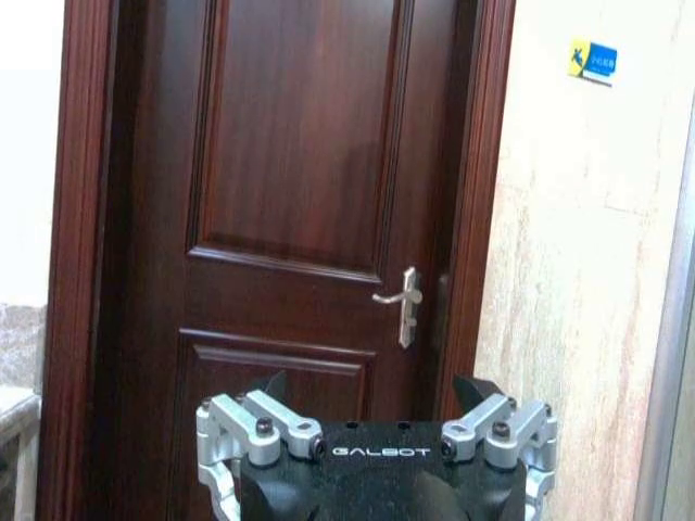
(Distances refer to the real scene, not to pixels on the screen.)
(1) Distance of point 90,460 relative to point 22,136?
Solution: around 47.6 centimetres
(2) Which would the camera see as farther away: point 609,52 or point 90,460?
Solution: point 609,52
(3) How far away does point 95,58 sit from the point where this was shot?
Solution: around 64.4 centimetres
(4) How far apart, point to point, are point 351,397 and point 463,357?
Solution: around 27.6 centimetres
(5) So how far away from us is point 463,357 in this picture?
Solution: around 77.0 centimetres
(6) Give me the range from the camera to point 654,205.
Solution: around 86.5 centimetres
